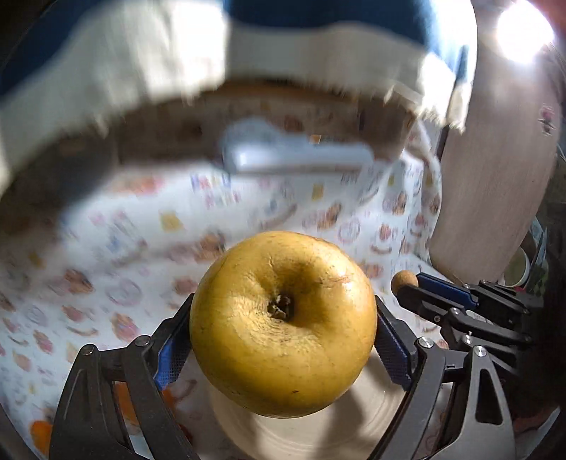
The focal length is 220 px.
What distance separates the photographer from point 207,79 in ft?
0.26

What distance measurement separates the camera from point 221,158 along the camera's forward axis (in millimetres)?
167

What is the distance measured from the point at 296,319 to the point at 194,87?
103 millimetres

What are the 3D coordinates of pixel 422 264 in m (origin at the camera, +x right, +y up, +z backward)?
(0.260, -0.053, -0.339)

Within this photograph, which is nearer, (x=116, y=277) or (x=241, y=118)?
(x=116, y=277)

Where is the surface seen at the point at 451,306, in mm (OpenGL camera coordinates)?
(110, -46, -103)

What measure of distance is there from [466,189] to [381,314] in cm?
33.1

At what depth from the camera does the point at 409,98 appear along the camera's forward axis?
0.12 metres

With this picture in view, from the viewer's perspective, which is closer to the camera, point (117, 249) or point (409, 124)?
point (117, 249)

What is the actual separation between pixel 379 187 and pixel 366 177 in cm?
4.0

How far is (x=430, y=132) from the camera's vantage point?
27.5 centimetres

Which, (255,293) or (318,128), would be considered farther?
(318,128)

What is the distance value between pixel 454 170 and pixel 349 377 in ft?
1.22

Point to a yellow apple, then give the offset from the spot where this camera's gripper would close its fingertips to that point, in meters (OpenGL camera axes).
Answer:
[283,323], offset (0.001, 0.005, 0.060)

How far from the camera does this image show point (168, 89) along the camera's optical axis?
0.06 meters

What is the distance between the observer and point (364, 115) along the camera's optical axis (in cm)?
24.4

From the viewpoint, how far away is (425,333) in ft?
0.71

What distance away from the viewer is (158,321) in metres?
0.19
